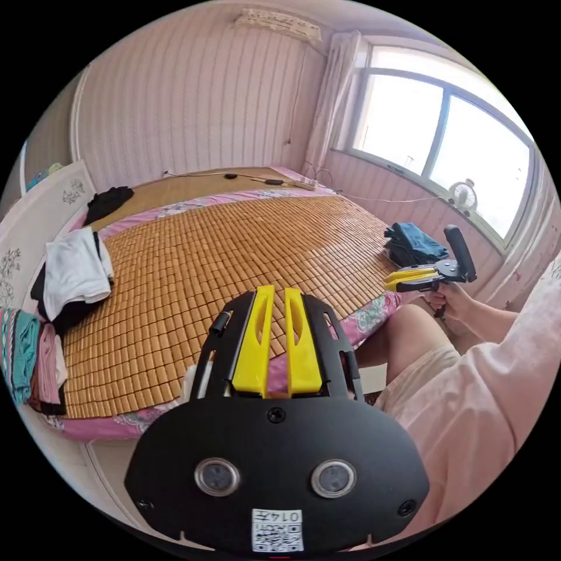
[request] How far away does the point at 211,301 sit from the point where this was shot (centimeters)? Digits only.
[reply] 39.3
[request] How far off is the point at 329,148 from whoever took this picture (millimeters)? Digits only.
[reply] 1444
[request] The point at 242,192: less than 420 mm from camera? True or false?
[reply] False.
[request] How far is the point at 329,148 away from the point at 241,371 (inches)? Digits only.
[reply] 86.3
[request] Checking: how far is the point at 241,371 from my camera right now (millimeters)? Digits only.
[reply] 66
